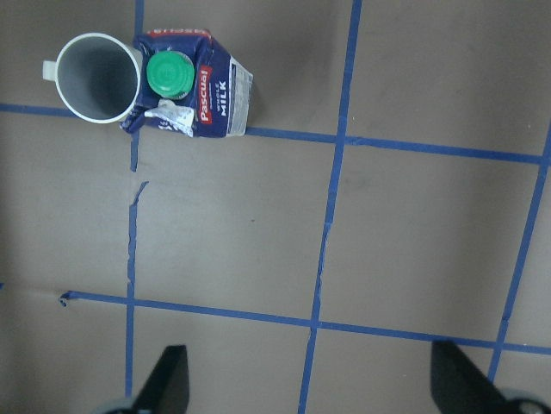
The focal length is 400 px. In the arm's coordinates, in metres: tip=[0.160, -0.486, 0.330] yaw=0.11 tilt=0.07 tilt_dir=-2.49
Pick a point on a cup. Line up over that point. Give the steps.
Cup: at (99, 78)
Where the gripper would land: (304, 213)
Gap right in the picture ~ -0.228 m
Gap up in the picture ~ 0.162 m
Picture right, in the arm's axes = (cos(yaw), sin(yaw)) = (cos(0.11), sin(0.11)) = (0.994, 0.110)
Picture up, in the arm's axes = (-sin(yaw), cos(yaw)) = (-0.110, 0.994)
Move = gap right * picture right + gap up * picture up = -0.228 * (0.994, 0.110) + 0.162 * (-0.110, 0.994) = (-0.244, 0.136) m
Target = tip + move = (0.160, -0.486) + (-0.244, 0.136) = (-0.084, -0.350) m
Distance to move = sqrt((-0.244)**2 + 0.136**2) = 0.279 m
Lined up already (within 0.02 m)? 0.279 >= 0.02, so no
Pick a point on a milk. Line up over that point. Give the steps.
Milk: at (190, 96)
Where the gripper would land: (304, 213)
Gap right in the picture ~ -0.078 m
Gap up in the picture ~ 0.117 m
Picture right, in the arm's axes = (cos(yaw), sin(yaw)) = (cos(0.11), sin(0.11)) = (0.994, 0.110)
Picture up, in the arm's axes = (-sin(yaw), cos(yaw)) = (-0.110, 0.994)
Move = gap right * picture right + gap up * picture up = -0.078 * (0.994, 0.110) + 0.117 * (-0.110, 0.994) = (-0.090, 0.108) m
Target = tip + move = (0.160, -0.486) + (-0.090, 0.108) = (0.070, -0.378) m
Distance to move = sqrt((-0.090)**2 + 0.108**2) = 0.141 m
Lined up already (within 0.02 m)? 0.141 >= 0.02, so no
